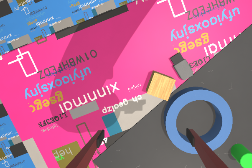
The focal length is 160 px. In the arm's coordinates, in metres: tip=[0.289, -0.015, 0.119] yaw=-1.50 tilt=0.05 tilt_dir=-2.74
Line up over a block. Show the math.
Block: pixel (160, 85)
Where the gripper would land: (143, 91)
Offset right in the image ≈ 0.026 m
Offset up in the image ≈ 0.017 m
Image right, in the arm's axes = (cos(yaw), sin(yaw)) = (cos(-1.50), sin(-1.50)) = (0.071, -0.997)
Image up, in the arm's axes = (-sin(yaw), cos(yaw)) = (0.997, 0.071)
Move = offset right · image right + offset up · image up = 0.026 · (0.071, -0.997) + 0.017 · (0.997, 0.071) = (0.019, -0.025) m
Goal = tip + move = (0.289, -0.015) + (0.019, -0.025) = (0.308, -0.040) m
Length of the move = √(0.019² + (-0.025)²) = 0.031 m
Lined up before moving (within 0.02 m)? 0.031 ≥ 0.02, so no
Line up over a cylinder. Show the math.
Cylinder: pixel (243, 156)
Where the gripper would land: (143, 91)
Offset right in the image ≈ 0.162 m
Offset up in the image ≈ -0.103 m
Image right, in the arm's axes = (cos(yaw), sin(yaw)) = (cos(-1.50), sin(-1.50)) = (0.071, -0.997)
Image up, in the arm's axes = (-sin(yaw), cos(yaw)) = (0.997, 0.071)
Move = offset right · image right + offset up · image up = 0.162 · (0.071, -0.997) + (-0.103) · (0.997, 0.071) = (-0.091, -0.169) m
Goal = tip + move = (0.289, -0.015) + (-0.091, -0.169) = (0.198, -0.184) m
Length of the move = √((-0.091)² + (-0.169)²) = 0.192 m
Lined up before moving (within 0.02 m)? 0.192 ≥ 0.02, so no
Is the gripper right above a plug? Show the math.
Plug: pixel (182, 66)
Where the gripper would land: (143, 91)
Offset right in the image ≈ 0.064 m
Offset up in the image ≈ 0.045 m
Image right, in the arm's axes = (cos(yaw), sin(yaw)) = (cos(-1.50), sin(-1.50)) = (0.071, -0.997)
Image up, in the arm's axes = (-sin(yaw), cos(yaw)) = (0.997, 0.071)
Move = offset right · image right + offset up · image up = 0.064 · (0.071, -0.997) + 0.045 · (0.997, 0.071) = (0.049, -0.061) m
Goal = tip + move = (0.289, -0.015) + (0.049, -0.061) = (0.338, -0.076) m
Length of the move = √(0.049² + (-0.061)²) = 0.078 m
Lined up (within 0.02 m)? 0.078 ≥ 0.02, so no
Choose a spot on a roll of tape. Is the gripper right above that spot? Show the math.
Roll of tape: pixel (217, 128)
Where the gripper would land: (143, 91)
Offset right in the image ≈ 0.125 m
Offset up in the image ≈ -0.062 m
Image right, in the arm's axes = (cos(yaw), sin(yaw)) = (cos(-1.50), sin(-1.50)) = (0.071, -0.997)
Image up, in the arm's axes = (-sin(yaw), cos(yaw)) = (0.997, 0.071)
Move = offset right · image right + offset up · image up = 0.125 · (0.071, -0.997) + (-0.062) · (0.997, 0.071) = (-0.053, -0.129) m
Goal = tip + move = (0.289, -0.015) + (-0.053, -0.129) = (0.236, -0.144) m
Length of the move = √((-0.053)² + (-0.129)²) = 0.139 m
Lined up (within 0.02 m)? 0.139 ≥ 0.02, so no
